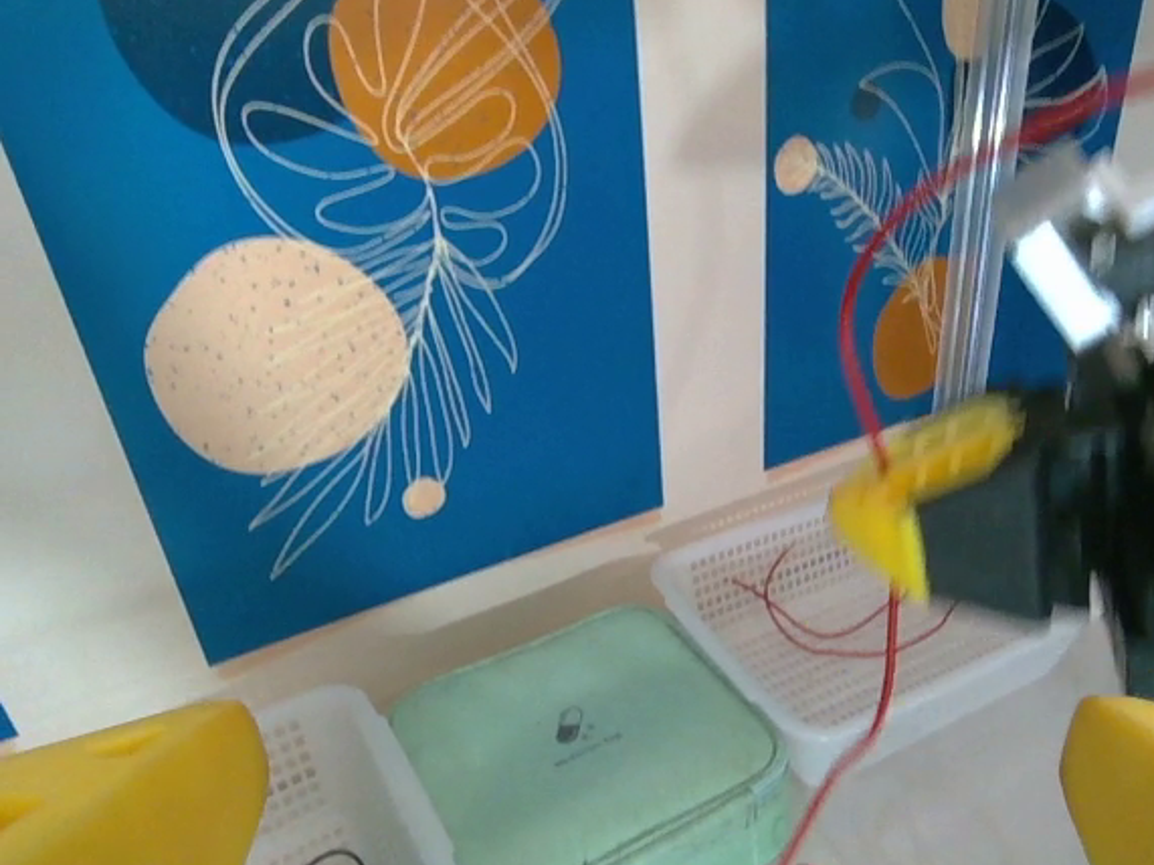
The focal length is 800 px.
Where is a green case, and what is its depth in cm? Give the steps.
Pixel: (609, 789)
Opposite edges: (454, 842), (763, 717)
Span in the image = sqrt((763 - 454)**2 + (842 - 717)**2) = 333 px
Actual span ~ 22.9 cm
Distance = focal length * actual span / span in the image = 800 * 22.9 / 333 = 55.0 cm
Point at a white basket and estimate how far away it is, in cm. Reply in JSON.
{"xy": [348, 791], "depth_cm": 61.0}
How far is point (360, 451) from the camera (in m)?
0.616
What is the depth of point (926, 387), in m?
0.933
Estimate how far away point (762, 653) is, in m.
0.763
